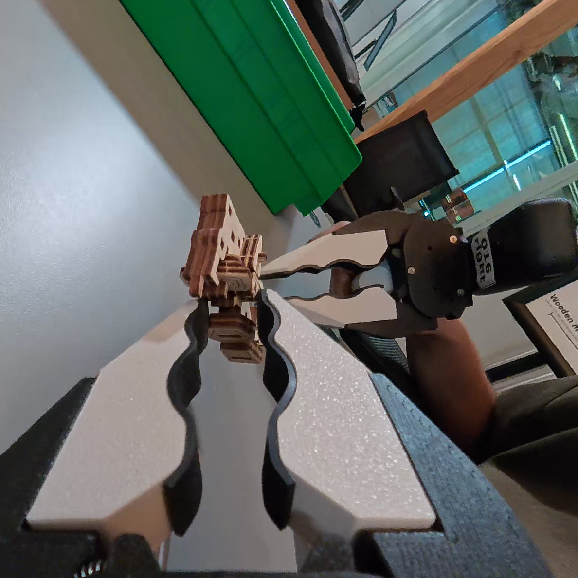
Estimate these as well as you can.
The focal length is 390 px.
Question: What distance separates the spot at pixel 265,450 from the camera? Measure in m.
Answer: 0.209 m.

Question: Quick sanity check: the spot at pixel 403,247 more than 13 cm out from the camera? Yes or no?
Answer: yes

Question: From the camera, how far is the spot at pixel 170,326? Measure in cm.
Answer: 10.9 cm.

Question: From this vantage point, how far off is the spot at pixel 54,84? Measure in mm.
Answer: Roughly 215 mm.

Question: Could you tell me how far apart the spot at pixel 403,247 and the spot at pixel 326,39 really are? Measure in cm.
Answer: Roughly 147.9 cm in a straight line.

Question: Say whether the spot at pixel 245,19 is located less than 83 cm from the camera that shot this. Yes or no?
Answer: yes

